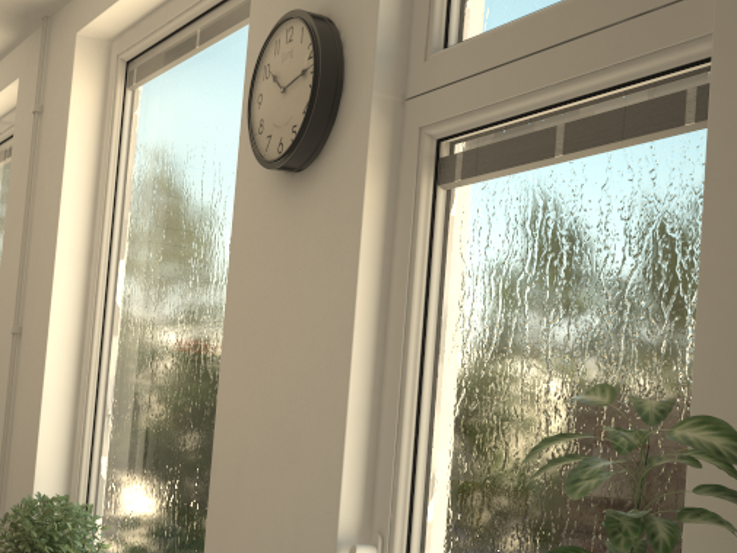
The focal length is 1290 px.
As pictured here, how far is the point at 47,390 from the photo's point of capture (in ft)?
15.1

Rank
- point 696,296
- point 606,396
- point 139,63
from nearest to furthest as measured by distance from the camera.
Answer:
point 606,396 → point 696,296 → point 139,63

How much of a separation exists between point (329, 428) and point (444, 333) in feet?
1.10

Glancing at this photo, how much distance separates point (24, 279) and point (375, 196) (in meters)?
2.62

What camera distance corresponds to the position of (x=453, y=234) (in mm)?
2647

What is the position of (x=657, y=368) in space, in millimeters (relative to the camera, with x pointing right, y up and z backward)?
(462, -148, -2083)

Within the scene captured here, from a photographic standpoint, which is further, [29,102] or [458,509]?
[29,102]

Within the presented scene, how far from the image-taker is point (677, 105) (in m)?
2.13

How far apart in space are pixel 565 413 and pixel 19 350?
10.3 ft

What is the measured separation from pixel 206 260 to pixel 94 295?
0.93 m

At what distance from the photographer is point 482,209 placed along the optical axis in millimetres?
2569

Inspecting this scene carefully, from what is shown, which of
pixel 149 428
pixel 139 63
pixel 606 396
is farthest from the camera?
pixel 139 63

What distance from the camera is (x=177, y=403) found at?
3.95 meters

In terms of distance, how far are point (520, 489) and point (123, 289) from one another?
8.09 feet

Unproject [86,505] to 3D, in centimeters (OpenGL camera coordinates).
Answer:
(-94, -76, -425)

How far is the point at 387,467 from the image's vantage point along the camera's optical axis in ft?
8.78

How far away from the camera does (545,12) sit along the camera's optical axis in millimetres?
2427

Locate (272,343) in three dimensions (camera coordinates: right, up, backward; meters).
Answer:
(-0.23, -0.16, -3.03)

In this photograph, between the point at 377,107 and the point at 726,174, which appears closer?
the point at 726,174

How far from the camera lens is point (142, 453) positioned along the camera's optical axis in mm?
4155

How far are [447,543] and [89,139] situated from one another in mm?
2742

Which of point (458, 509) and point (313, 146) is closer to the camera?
point (458, 509)

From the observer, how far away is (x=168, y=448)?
13.0 feet
